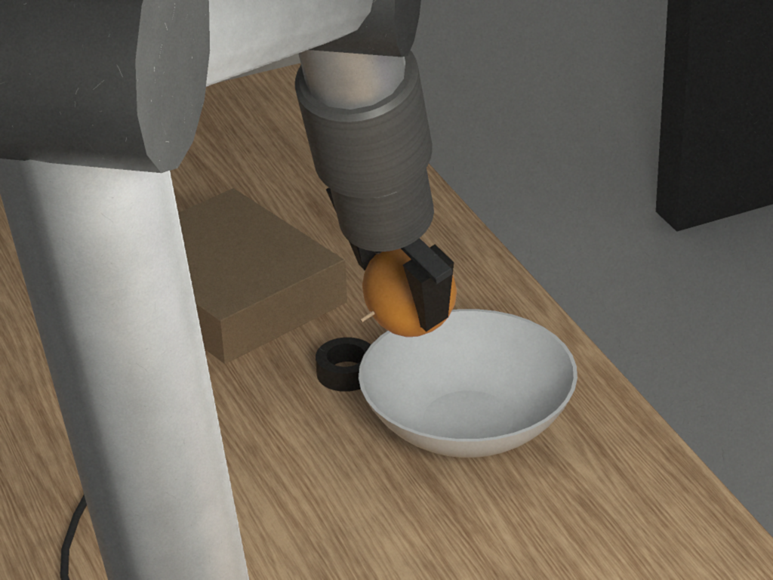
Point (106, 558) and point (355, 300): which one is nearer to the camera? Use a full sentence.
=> Of point (106, 558) and point (355, 300), the camera is closer to point (106, 558).
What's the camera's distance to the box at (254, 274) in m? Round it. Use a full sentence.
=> Relative to the camera, the box at (254, 274) sits at a depth of 1.7 meters.
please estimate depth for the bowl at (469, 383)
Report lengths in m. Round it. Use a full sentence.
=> The distance between the lens and the bowl at (469, 383) is 1.6 meters.
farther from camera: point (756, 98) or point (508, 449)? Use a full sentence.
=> From the camera's viewpoint, the farther of point (756, 98) and point (508, 449) is point (756, 98).
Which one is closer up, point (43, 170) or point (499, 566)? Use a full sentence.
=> In this photo, of point (43, 170) and point (499, 566), the one closer to the camera is point (43, 170).
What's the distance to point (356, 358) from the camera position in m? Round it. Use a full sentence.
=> Measured from the camera, point (356, 358) is 1.6 meters away.
